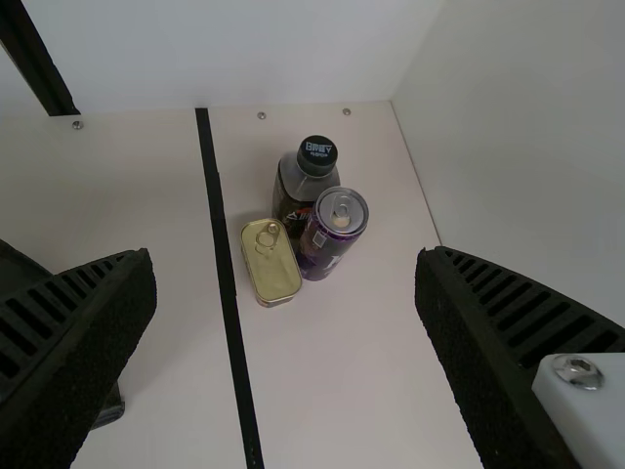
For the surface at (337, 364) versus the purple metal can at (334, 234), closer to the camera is the purple metal can at (334, 234).
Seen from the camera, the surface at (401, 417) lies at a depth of 0.460 m.
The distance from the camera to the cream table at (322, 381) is 0.459 m.
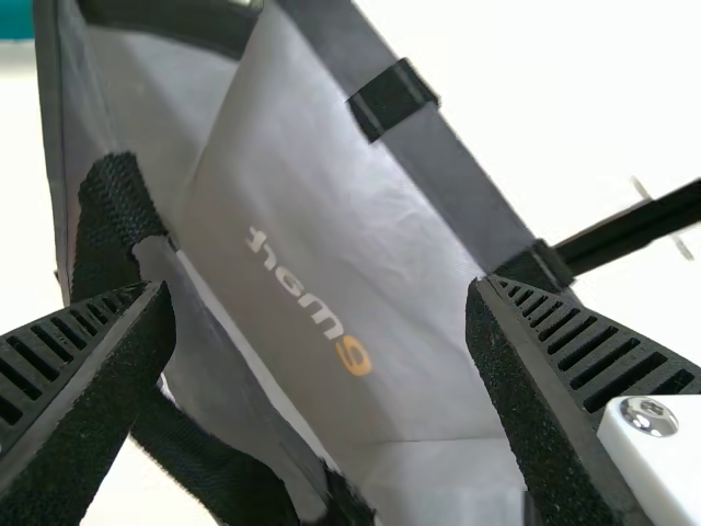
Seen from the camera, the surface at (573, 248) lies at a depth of 0.487 m.
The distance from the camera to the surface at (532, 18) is 0.437 m.
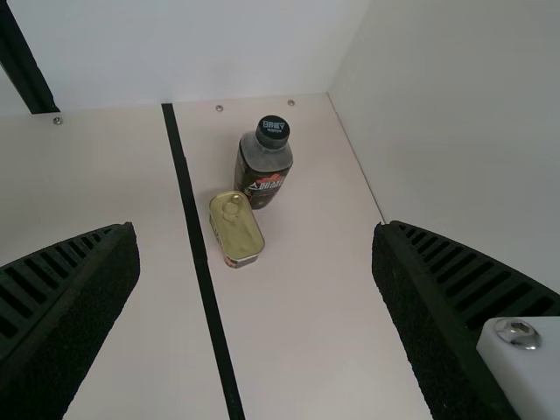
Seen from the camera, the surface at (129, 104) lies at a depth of 0.576 m.
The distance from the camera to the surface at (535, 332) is 0.060 m.
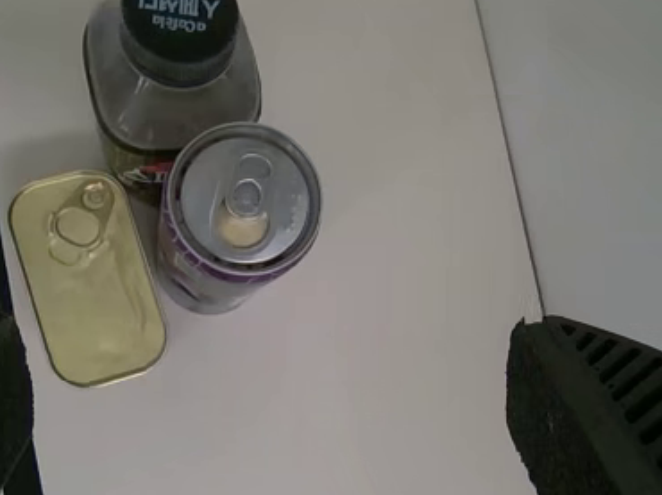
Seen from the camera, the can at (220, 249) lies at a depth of 0.245 m.
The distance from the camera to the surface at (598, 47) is 0.363 m.
